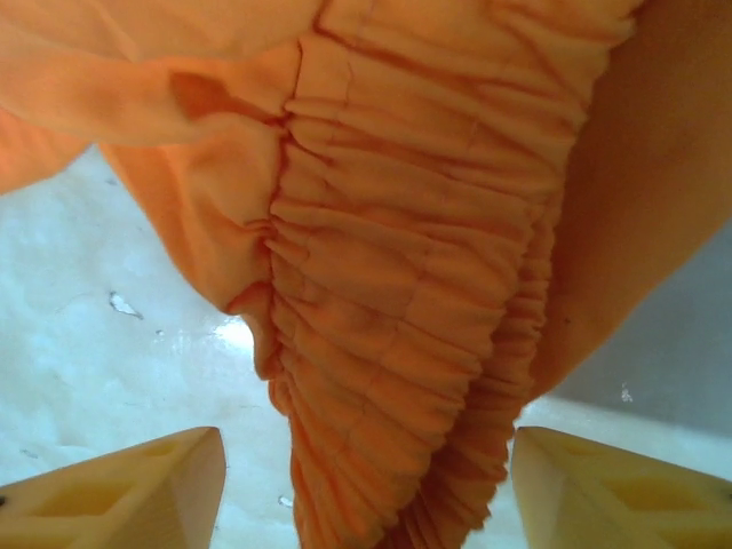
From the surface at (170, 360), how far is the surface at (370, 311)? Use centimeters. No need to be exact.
9cm.
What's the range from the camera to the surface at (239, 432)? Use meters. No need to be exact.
0.14m.
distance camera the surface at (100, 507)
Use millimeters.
71mm.
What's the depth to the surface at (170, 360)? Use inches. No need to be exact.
5in.
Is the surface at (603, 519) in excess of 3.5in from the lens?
No.
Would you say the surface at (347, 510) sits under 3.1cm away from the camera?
No.
